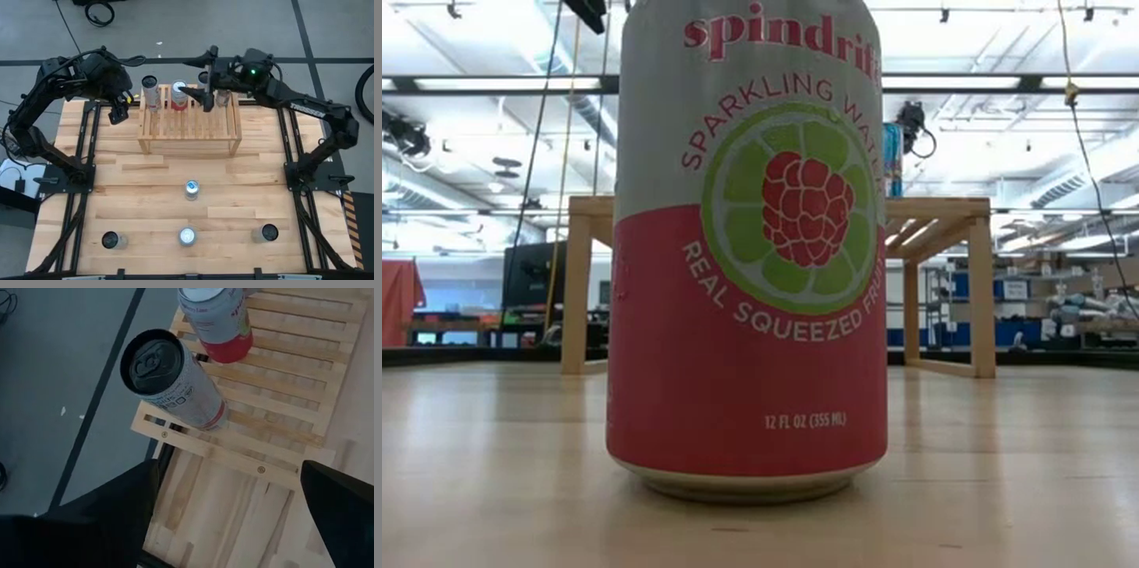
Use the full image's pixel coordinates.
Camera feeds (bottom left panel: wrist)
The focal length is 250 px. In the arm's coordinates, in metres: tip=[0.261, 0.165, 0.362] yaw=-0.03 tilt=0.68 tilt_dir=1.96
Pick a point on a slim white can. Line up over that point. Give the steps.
Slim white can: at (172, 376)
Spot straight below the gripper: (283, 491)
Offset right in the image: about -0.057 m
Offset up in the image: about 0.077 m
Image right, in the arm's axes = (cos(yaw), sin(yaw)) = (cos(-0.03), sin(-0.03)) = (1.000, -0.030)
Image up, in the arm's axes = (-sin(yaw), cos(yaw)) = (0.030, 1.000)
Move = offset right * image right + offset up * image up = -0.057 * (1.000, -0.030) + 0.077 * (0.030, 1.000) = (-0.055, 0.079) m
Target = tip + move = (0.261, 0.165) + (-0.055, 0.079) = (0.206, 0.244) m
Distance to move = sqrt((-0.055)^2 + 0.079^2) = 0.096 m
Already lined up (within 0.02 m)? 0.096 >= 0.02, so no
